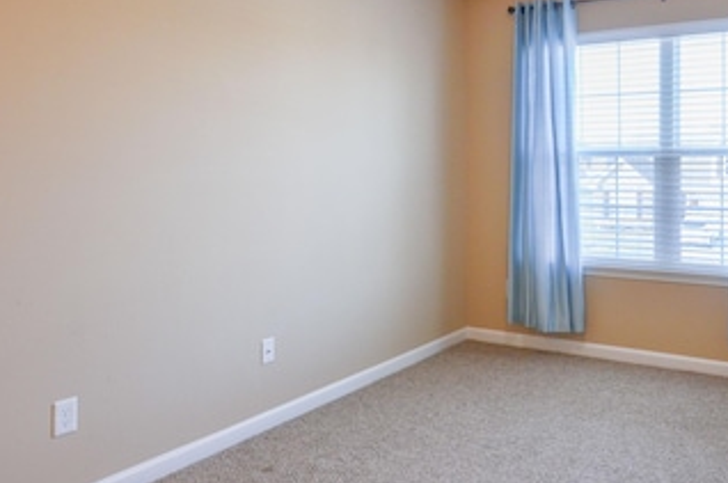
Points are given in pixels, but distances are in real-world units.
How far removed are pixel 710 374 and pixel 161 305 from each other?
10.1ft

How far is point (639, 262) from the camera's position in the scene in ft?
14.2

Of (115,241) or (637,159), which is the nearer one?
(115,241)

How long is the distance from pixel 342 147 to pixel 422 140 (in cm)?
79

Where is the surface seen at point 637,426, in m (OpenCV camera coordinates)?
(1.32, 0.89, 3.38)

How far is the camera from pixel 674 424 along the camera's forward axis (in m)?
3.38

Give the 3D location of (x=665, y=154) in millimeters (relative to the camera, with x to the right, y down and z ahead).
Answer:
(1825, -527, 4162)

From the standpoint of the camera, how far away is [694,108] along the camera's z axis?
4036 mm

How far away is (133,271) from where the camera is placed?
2.98 m

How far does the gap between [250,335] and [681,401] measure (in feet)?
7.32

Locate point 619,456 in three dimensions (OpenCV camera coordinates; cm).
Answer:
(111, 93, 307)

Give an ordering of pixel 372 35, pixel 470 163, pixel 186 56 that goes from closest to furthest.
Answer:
pixel 186 56
pixel 372 35
pixel 470 163

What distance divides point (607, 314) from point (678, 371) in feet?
1.80

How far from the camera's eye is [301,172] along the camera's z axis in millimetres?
3714

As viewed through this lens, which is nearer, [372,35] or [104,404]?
[104,404]

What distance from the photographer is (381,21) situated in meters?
4.18

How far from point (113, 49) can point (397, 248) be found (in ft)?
6.85

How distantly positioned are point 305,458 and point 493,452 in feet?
2.67

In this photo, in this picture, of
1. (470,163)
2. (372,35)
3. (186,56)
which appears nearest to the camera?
(186,56)

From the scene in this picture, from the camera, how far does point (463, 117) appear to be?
4.92 metres

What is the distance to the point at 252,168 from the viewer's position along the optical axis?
3.45m

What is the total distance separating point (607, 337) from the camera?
4.50m

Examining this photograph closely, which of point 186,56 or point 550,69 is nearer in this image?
point 186,56
